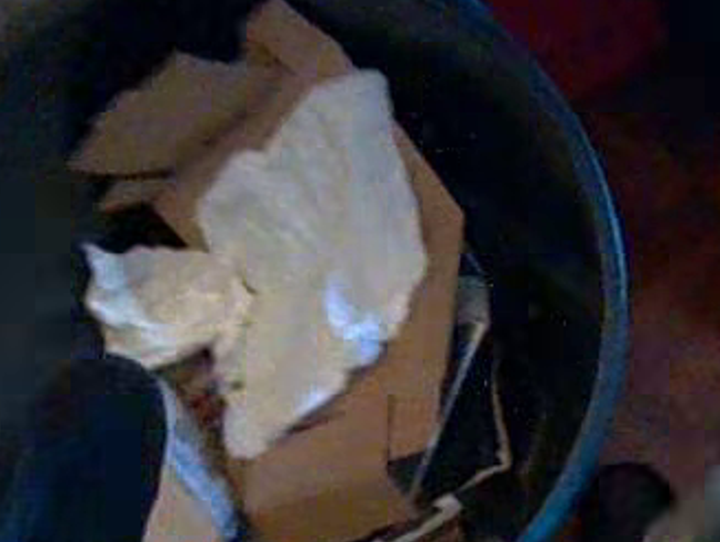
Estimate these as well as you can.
Euclidean pixel (448,62)–the crumpled white paper at (289,250): 11.3 cm
nearest pick (pixel (287,501), pixel (670,217)): Pixel (287,501)
the crumpled white paper at (289,250) camera range: 39.3 cm
